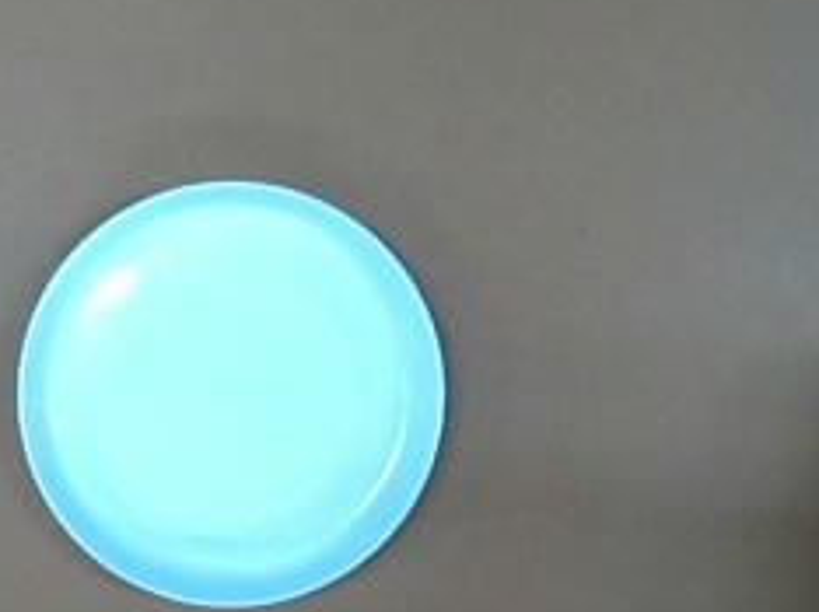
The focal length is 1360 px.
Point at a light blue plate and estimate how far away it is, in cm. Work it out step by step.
Location: (229, 382)
Opposite edges: (19, 395), (442, 395)
Size in pixels = 442 − 19 = 423 px
True size ≈ 18.5 cm
Distance = focal length × true size / size in pixels = 1360 × 18.5 / 423 = 59.5 cm
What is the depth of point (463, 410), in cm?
61.1
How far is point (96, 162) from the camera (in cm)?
60.0
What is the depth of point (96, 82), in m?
0.597
